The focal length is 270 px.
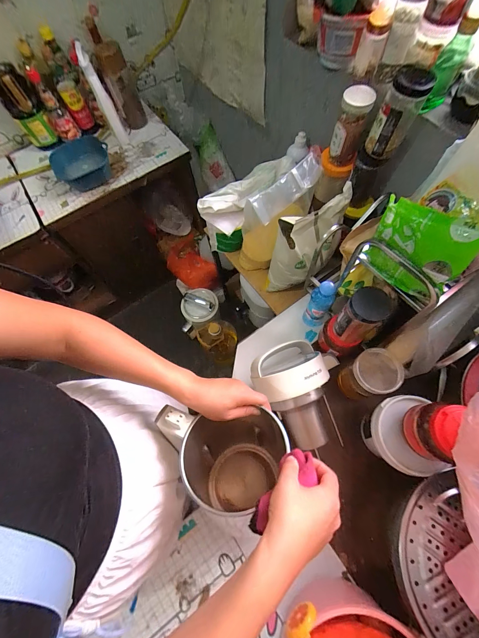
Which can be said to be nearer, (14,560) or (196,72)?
(14,560)

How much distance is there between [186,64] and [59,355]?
142.8 cm

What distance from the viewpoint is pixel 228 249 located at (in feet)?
2.81

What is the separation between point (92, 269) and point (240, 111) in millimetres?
898

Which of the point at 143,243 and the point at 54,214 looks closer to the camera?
the point at 54,214

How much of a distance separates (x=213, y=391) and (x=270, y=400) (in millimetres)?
148

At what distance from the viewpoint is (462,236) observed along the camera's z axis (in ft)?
1.12

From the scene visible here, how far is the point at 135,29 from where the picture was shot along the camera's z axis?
3.305 feet

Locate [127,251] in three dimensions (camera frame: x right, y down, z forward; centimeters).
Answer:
(-50.6, -30.6, 121.1)

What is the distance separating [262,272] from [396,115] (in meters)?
0.45

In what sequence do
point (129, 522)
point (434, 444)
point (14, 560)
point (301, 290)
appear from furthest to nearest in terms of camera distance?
point (301, 290) → point (434, 444) → point (129, 522) → point (14, 560)

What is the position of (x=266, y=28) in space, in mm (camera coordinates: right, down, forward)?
(74, -804, 737)

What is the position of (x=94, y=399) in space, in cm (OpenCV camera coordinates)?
(-22.2, 12.3, 40.8)

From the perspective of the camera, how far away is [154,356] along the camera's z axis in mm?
393

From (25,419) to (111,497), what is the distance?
0.665 ft

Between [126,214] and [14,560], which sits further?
[126,214]

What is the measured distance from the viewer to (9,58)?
0.86 m

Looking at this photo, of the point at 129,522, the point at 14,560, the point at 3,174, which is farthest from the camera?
the point at 3,174

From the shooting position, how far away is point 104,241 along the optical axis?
3.569 ft

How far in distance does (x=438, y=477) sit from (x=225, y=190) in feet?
2.51

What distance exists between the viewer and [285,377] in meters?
0.49

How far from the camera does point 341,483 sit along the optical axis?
1.994 ft

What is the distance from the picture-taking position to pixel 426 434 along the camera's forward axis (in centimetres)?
40.6
